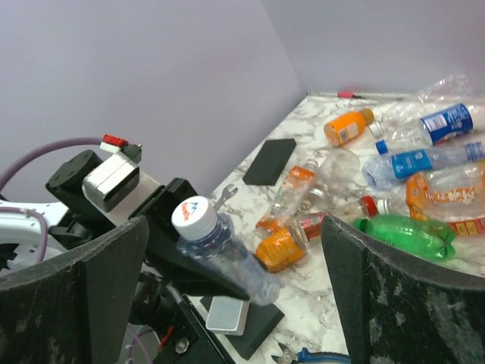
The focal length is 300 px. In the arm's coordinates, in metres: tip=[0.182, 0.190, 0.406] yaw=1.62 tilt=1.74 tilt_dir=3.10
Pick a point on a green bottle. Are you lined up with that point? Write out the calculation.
Green bottle: pixel (425, 239)
Going straight down, the gripper lands: below the image
Gap right in the image: about 0.131 m
Gap up in the image: about 0.182 m
Image right, in the arm's axes = (cos(yaw), sin(yaw)) = (cos(1.62), sin(1.62)) = (-0.049, 0.999)
Image up, in the arm's axes = (-sin(yaw), cos(yaw)) = (-0.999, -0.049)
Move = gap right * image right + gap up * image up = 0.131 * (-0.049, 0.999) + 0.182 * (-0.999, -0.049) = (-0.188, 0.122) m
New position = tip + move = (0.182, 0.190) + (-0.188, 0.122) = (-0.006, 0.312) m
Distance to move = sqrt((-0.188)^2 + 0.122^2) = 0.224 m
Lined up (within 0.02 m)? 0.224 >= 0.02, so no
